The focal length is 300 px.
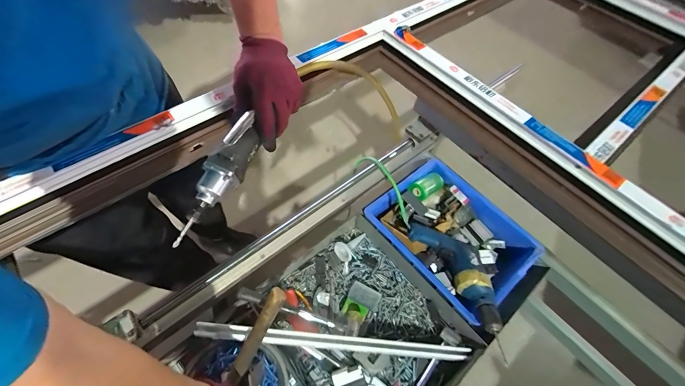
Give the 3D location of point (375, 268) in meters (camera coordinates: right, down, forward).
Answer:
(0.083, 0.190, 0.764)

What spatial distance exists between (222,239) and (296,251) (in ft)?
1.011

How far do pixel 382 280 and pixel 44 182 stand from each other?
2.123ft

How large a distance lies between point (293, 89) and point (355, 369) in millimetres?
552

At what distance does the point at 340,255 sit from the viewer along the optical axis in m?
0.756

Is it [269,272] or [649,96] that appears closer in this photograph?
[649,96]

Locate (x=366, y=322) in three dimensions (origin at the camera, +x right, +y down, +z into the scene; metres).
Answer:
(0.053, 0.290, 0.675)

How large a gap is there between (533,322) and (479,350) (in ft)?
2.256

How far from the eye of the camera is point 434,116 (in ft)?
2.210

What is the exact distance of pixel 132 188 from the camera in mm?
462

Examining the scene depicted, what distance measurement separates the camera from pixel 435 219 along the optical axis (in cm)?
78.2

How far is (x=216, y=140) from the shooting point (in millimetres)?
503

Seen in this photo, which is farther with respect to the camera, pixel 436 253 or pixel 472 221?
pixel 472 221

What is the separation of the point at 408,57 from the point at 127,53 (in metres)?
0.464

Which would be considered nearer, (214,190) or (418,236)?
(214,190)

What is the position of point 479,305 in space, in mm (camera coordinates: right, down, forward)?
(276, 228, 609)

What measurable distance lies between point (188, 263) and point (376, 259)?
2.028ft

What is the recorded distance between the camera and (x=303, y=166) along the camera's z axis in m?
1.464

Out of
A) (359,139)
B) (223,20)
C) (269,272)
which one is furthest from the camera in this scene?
(223,20)

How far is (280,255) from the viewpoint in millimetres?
1264

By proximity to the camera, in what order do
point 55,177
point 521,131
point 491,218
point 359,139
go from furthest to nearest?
point 359,139 → point 491,218 → point 521,131 → point 55,177

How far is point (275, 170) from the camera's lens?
1413 millimetres

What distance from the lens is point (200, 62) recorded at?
7.251 ft
